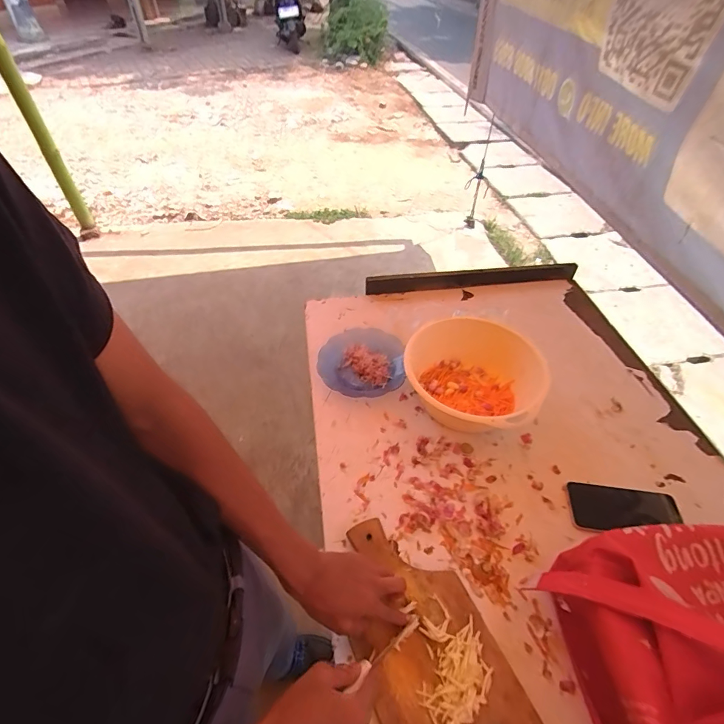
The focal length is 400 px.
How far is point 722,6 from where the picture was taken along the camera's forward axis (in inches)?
36.91

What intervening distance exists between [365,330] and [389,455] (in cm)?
29.8

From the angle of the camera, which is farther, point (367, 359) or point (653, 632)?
point (367, 359)

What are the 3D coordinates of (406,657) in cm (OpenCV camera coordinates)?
(5.3, 35.9, 48.9)

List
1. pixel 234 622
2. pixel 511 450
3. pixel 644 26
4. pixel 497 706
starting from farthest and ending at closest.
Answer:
pixel 644 26
pixel 511 450
pixel 497 706
pixel 234 622

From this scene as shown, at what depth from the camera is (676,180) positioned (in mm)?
1033

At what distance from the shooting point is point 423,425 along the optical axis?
74.0cm

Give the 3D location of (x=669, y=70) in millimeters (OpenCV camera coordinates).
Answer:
(789, -750, 1036)

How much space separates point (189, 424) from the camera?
1.177 ft

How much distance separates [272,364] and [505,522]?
1.47m

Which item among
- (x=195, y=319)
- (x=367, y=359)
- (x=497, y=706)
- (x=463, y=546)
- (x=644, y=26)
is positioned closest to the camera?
(x=497, y=706)

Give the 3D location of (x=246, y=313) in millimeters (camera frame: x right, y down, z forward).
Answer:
(-615, -257, 2145)

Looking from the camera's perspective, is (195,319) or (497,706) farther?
(195,319)

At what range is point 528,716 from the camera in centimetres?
45.7

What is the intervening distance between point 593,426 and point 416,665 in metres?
0.51

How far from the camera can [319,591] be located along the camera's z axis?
1.446 ft

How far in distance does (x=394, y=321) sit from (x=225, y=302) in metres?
1.54

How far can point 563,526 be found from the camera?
0.62m

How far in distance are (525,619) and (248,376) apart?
5.102 ft

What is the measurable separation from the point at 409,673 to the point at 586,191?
1.57 metres

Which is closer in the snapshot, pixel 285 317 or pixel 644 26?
pixel 644 26

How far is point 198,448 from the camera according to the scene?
1.195 ft

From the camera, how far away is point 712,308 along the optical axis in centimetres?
103.0
